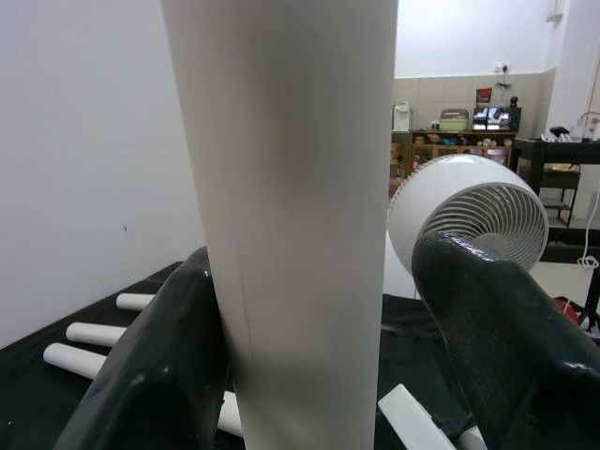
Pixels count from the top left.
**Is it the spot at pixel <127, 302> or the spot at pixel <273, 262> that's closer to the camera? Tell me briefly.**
The spot at pixel <273, 262>.

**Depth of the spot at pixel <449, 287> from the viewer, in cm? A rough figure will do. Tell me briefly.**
Around 8 centimeters.

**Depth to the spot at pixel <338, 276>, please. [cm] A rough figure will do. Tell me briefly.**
6 centimeters from the camera.

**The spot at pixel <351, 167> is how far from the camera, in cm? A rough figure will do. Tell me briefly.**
About 6 centimeters from the camera.

